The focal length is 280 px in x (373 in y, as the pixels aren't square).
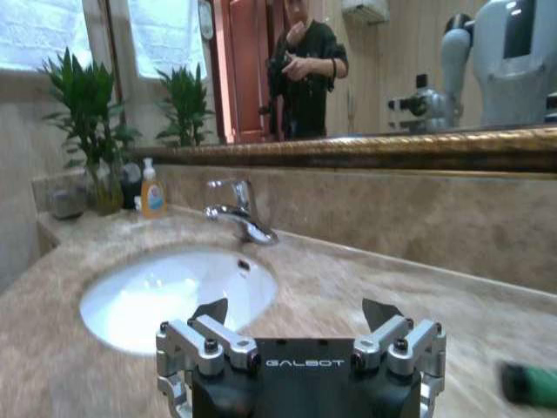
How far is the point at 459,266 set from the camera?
1.550ft

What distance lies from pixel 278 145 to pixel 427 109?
0.678 meters

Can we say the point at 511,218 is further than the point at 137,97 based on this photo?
No

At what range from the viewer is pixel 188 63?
1.649 metres

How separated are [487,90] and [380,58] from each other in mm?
1973

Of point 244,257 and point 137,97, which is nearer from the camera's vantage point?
point 244,257

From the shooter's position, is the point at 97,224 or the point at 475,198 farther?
the point at 97,224

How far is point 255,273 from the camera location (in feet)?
1.988

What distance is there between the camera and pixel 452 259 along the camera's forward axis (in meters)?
0.478

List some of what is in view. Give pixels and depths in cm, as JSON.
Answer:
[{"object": "sink", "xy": [165, 293], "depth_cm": 59.3}]

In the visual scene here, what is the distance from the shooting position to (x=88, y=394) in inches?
12.71

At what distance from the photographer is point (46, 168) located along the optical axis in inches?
52.57

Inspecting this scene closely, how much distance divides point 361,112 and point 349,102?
0.218 metres

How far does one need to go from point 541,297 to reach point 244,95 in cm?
240.6

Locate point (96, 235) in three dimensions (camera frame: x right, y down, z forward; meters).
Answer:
(-0.575, 0.048, 0.885)

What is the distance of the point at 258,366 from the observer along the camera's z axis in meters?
0.124

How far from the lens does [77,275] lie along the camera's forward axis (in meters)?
0.626

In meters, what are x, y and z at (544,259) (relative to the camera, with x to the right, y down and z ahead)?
(0.374, 0.047, 0.398)
